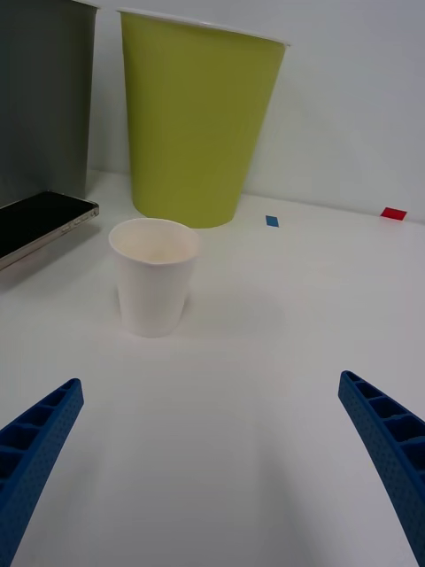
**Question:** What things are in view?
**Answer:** White cup, yellow-green bin, dark gray bin, phone-like device, small blue piece, small red piece, gripper fingers

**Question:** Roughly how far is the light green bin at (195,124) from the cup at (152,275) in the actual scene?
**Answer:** Roughly 22.8 cm in a straight line.

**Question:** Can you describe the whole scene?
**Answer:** A white surface holds a small white cup, with a yellow-green bin and a dark gray bin behind it. A flat dark device that looks like a phone lies at the left, and small blue and red pieces are toward the back. Two blue gripper fingers reach in from the lower sides.

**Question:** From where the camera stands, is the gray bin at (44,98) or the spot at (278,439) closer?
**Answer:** That would be the spot at (278,439).

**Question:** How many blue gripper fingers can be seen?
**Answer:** There are two blue gripper fingers.

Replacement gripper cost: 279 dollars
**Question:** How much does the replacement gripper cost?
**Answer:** 279 dollars

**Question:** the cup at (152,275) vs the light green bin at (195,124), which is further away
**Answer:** The light green bin is deeper.

